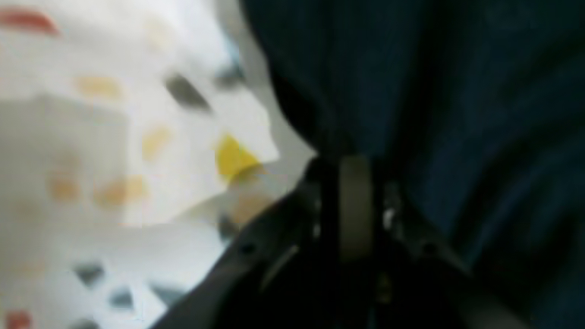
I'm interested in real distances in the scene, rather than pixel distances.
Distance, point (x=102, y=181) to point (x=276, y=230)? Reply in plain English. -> Measured in 3D, the distance from point (x=102, y=181) to point (x=276, y=230) is 5.1 cm.
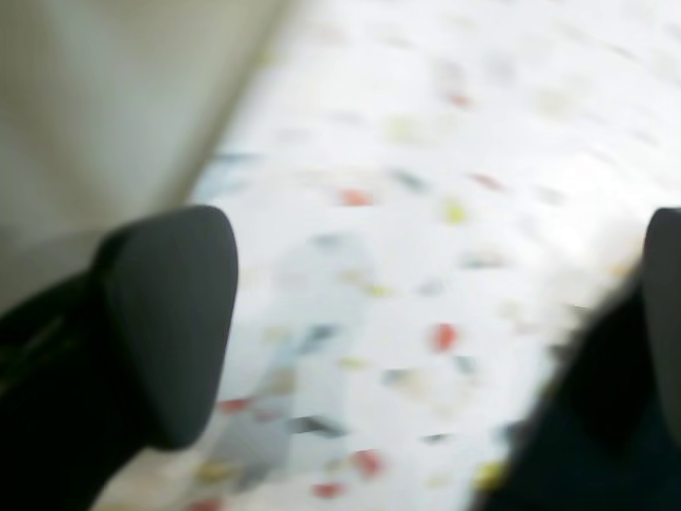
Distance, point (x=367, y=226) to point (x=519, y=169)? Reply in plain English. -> Measured in 3D, the distance from point (x=367, y=226) to point (x=519, y=169) is 6.6 cm.
